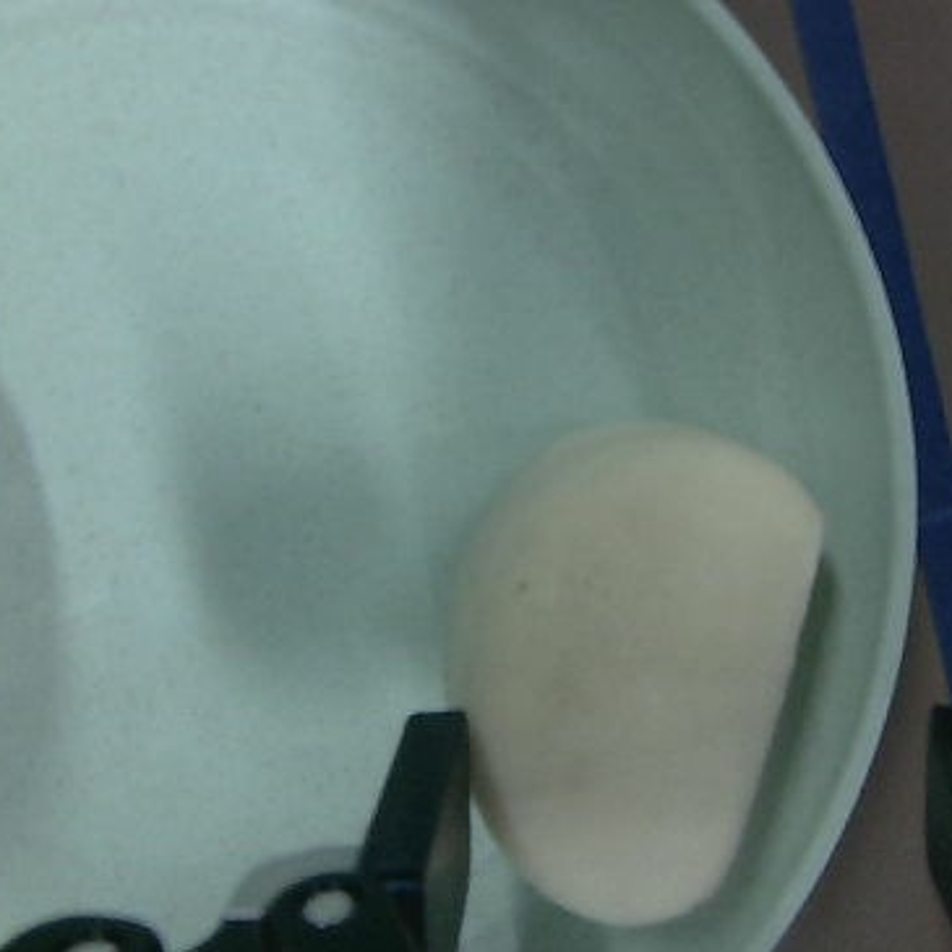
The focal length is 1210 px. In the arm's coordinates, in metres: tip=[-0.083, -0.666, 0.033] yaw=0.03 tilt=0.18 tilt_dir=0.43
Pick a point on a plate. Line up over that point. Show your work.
Plate: pixel (309, 165)
Going straight down, the gripper lands at: (694, 771)
Offset right in the picture ≈ -0.051 m
Offset up in the picture ≈ 0.083 m
Picture right, in the arm's axes = (cos(yaw), sin(yaw)) = (cos(0.03), sin(0.03)) = (1.000, 0.030)
Picture up, in the arm's axes = (-sin(yaw), cos(yaw)) = (-0.030, 1.000)
Move = offset right × picture right + offset up × picture up = -0.051 × (1.000, 0.030) + 0.083 × (-0.030, 1.000) = (-0.053, 0.081) m
Goal = tip + move = (-0.083, -0.666) + (-0.053, 0.081) = (-0.136, -0.585) m
Distance to move = √((-0.053)² + 0.081²) = 0.097 m
Lined up already (within 0.02 m)? 0.097 ≥ 0.02, so no
